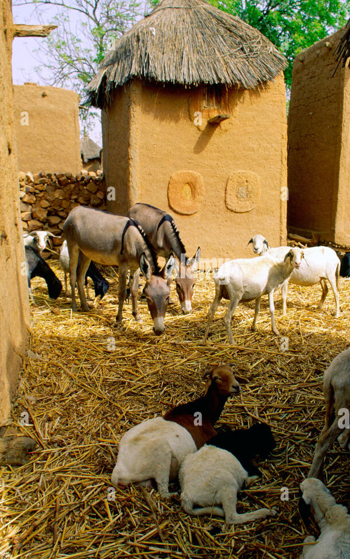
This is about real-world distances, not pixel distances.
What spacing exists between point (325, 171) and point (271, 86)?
84.4 inches

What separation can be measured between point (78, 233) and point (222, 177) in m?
3.92

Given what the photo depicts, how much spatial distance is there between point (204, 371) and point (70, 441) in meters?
1.62

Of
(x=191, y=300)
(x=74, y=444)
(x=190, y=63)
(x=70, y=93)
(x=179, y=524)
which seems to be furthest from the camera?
(x=70, y=93)

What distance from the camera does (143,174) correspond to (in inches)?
380

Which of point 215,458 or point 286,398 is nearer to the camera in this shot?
point 215,458

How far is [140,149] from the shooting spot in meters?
9.55

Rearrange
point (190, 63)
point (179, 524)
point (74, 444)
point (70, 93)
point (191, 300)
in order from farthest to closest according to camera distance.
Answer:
point (70, 93) > point (190, 63) > point (191, 300) > point (74, 444) > point (179, 524)

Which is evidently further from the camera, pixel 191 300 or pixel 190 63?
pixel 190 63

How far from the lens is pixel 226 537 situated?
2.73 meters

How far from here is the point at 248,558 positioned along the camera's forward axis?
2.59m

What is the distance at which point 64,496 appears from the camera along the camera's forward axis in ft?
10.5

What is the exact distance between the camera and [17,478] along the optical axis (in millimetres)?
3410

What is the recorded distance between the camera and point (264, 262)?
19.5 feet

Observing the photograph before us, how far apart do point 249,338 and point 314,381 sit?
142cm

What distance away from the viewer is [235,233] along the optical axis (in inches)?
401

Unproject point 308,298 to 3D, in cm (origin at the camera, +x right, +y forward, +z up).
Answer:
(240, 819, -35)

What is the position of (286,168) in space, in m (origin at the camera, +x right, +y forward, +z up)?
(2.44, 10.08, 2.42)

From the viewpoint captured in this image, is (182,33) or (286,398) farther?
(182,33)

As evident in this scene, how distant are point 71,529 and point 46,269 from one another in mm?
5603

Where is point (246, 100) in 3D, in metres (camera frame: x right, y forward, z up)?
(1.54, 9.88, 3.80)

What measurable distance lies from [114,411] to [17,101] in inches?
469

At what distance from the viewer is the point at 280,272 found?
610cm
